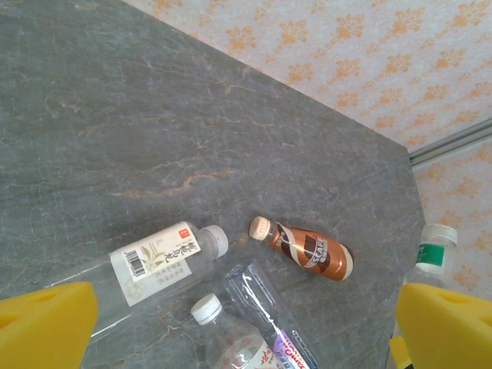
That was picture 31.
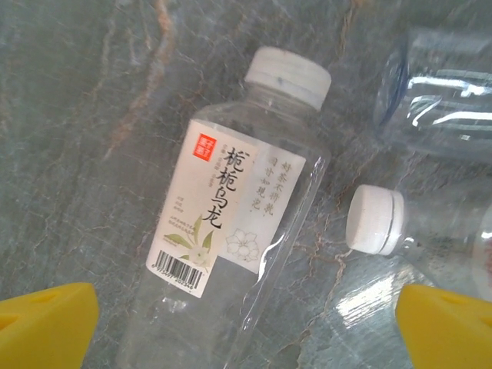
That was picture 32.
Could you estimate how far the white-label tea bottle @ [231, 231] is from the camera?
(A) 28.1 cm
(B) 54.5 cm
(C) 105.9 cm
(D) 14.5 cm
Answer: D
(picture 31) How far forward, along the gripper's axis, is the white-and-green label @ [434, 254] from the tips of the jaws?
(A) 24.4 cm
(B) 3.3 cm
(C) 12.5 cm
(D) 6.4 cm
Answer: A
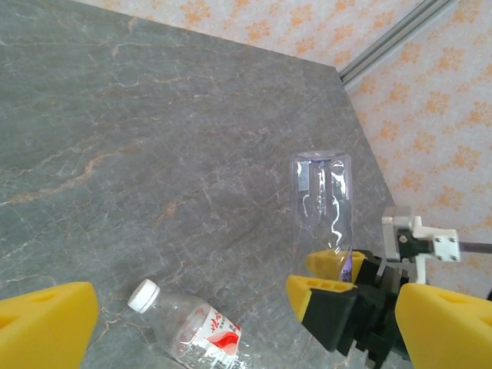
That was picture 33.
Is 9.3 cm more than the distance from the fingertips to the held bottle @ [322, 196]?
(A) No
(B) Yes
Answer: A
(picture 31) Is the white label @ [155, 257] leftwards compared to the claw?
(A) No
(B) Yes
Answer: B
